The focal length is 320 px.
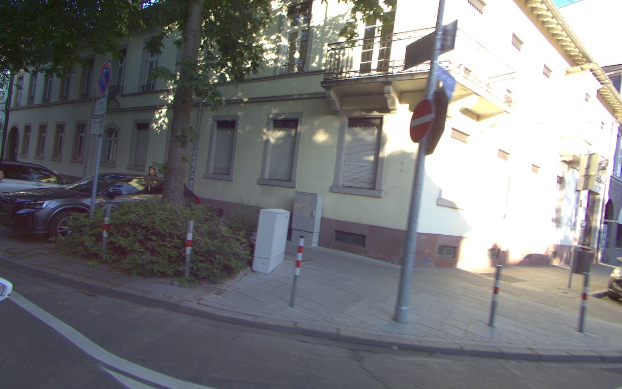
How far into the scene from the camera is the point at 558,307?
634 centimetres

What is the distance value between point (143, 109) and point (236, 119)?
581 cm

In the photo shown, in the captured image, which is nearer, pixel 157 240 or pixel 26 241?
pixel 157 240

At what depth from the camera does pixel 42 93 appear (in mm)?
20650

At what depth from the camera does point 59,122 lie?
19.1 m

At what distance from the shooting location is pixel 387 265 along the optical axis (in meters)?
7.91

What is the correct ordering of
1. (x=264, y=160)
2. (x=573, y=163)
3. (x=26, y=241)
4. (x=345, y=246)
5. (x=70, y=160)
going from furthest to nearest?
(x=70, y=160) → (x=573, y=163) → (x=264, y=160) → (x=345, y=246) → (x=26, y=241)

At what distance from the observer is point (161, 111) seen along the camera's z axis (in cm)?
1367

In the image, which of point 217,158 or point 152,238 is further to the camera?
point 217,158

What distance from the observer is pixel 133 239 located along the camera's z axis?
17.6ft

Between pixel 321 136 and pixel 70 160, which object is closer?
pixel 321 136

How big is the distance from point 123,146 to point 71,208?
9.98 meters

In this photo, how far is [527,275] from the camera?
9.87 meters

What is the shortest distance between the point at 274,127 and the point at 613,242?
2251 cm

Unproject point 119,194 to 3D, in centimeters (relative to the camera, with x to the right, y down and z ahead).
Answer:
(-425, -18, 705)

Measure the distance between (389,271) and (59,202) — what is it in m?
6.96

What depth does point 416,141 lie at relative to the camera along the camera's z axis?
4431mm

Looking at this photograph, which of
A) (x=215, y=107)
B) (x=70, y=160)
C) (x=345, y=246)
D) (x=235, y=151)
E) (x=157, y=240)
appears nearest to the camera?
(x=157, y=240)

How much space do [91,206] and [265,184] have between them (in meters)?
5.24

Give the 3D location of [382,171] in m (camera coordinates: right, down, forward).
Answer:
(1.84, -0.78, 8.33)

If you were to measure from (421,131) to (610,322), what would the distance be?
5.24m

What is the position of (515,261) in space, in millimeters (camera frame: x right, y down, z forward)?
(7229, 1991, 11376)

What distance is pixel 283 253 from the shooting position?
6.77m
